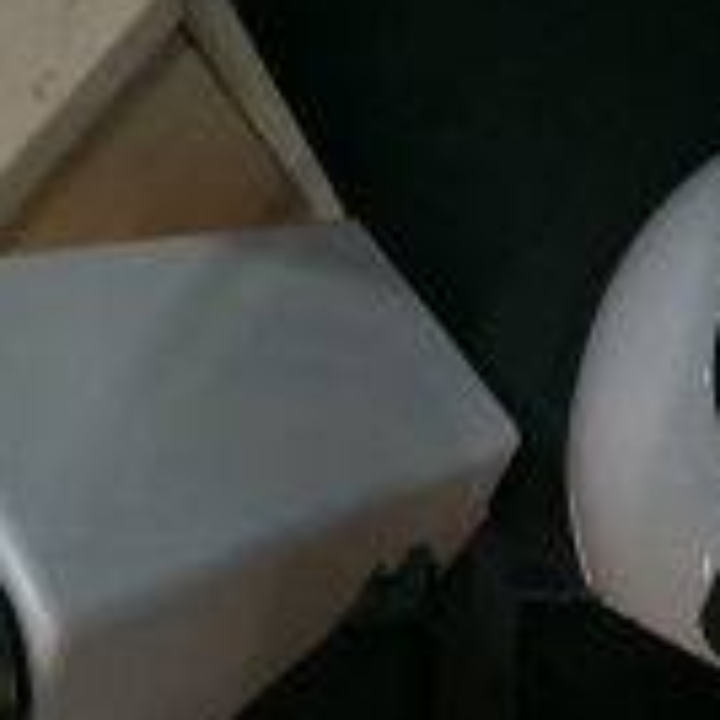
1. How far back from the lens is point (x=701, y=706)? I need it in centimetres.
8.3 cm
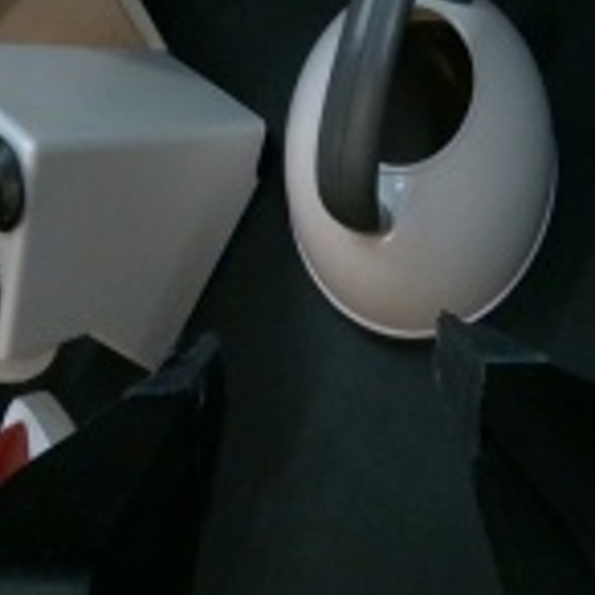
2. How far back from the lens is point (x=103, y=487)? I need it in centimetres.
8.6 cm
